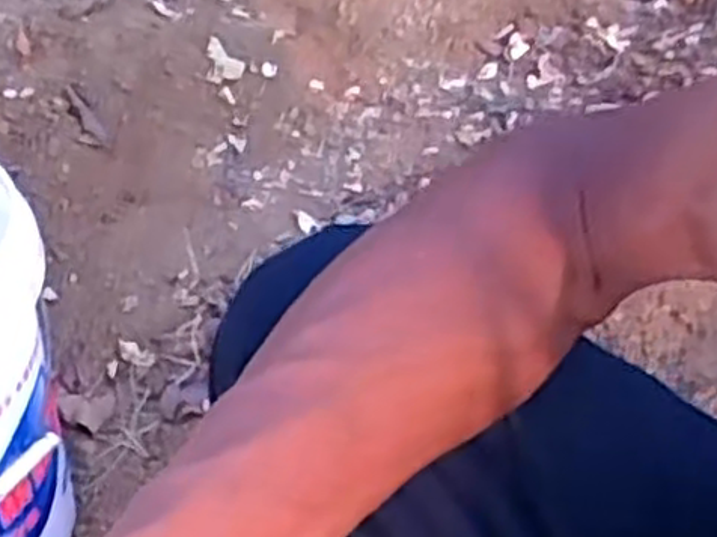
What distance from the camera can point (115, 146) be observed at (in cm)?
128.7

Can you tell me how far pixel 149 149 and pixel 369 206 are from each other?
29.4 cm

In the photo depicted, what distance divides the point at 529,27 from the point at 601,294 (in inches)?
48.45

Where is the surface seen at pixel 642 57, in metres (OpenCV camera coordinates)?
(0.391, -0.294, 1.504)

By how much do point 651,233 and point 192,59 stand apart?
1.107 meters

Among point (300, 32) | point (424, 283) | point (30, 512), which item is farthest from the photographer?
point (300, 32)

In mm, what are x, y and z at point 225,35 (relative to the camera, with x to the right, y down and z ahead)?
(-190, -327, 1424)

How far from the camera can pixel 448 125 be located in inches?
56.22

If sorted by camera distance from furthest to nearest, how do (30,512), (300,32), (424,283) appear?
(300,32)
(30,512)
(424,283)

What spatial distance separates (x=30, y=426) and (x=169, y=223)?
1.605 ft

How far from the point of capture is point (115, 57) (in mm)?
1371

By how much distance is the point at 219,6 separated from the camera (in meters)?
1.465

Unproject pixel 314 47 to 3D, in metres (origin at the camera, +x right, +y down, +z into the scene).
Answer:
(-0.067, -0.313, 1.455)

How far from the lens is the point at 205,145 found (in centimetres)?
132.8

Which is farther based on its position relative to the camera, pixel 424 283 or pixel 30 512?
pixel 30 512

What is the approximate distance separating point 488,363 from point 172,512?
0.126 meters

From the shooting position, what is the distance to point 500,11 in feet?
5.156

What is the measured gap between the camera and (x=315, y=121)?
140.0cm

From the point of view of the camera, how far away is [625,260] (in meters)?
0.367

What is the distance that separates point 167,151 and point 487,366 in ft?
3.319

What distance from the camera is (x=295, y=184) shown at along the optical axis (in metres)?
1.332
